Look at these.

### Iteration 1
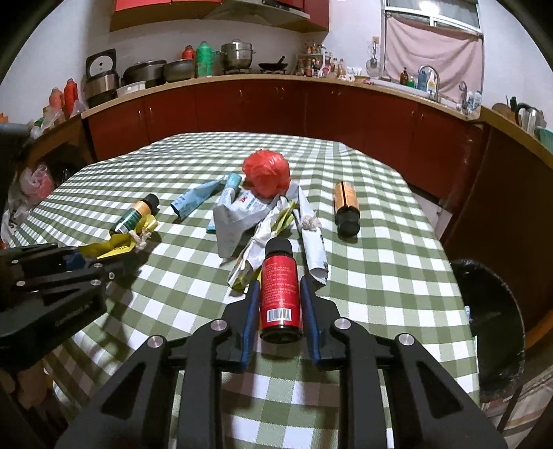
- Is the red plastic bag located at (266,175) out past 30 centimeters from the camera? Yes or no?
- no

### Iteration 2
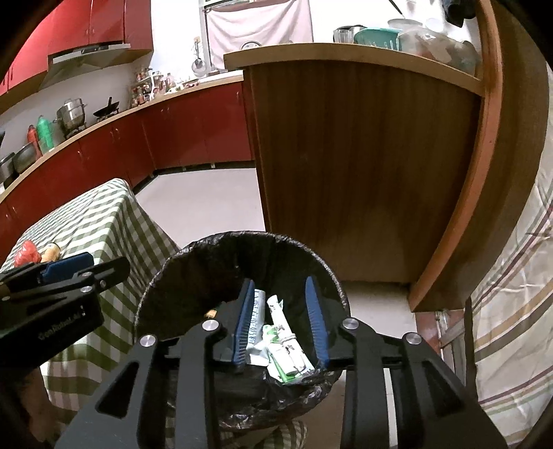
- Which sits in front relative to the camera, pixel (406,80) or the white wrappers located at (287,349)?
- the white wrappers located at (287,349)
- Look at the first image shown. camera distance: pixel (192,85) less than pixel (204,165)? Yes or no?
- no
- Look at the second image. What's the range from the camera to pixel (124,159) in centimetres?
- 139.3 centimeters
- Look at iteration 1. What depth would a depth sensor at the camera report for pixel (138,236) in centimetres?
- 15.7 centimeters
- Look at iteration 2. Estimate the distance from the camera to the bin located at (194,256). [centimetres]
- 25.1 centimeters
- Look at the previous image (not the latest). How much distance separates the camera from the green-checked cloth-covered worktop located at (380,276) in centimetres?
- 15.3 centimeters
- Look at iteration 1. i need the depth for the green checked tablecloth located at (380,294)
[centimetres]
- 14.0 centimeters
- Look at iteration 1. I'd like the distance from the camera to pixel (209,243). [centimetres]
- 18.3 centimeters
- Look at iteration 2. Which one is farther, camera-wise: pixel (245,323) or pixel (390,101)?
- pixel (390,101)
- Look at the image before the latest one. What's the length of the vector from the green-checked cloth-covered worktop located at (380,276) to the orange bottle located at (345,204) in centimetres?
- 7.5 centimeters
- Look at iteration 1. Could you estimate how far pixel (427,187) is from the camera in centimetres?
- 137.6 centimeters
